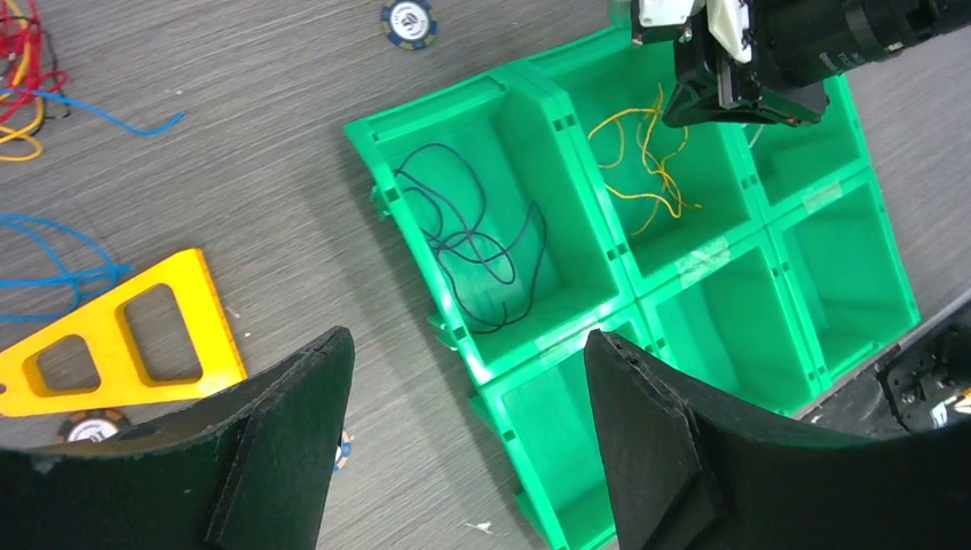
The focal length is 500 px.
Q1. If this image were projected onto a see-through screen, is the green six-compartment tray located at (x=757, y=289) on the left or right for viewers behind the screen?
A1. left

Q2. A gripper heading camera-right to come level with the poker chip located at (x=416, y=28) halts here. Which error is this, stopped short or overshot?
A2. overshot

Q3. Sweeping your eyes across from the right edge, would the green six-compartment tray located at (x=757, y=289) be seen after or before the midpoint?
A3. before

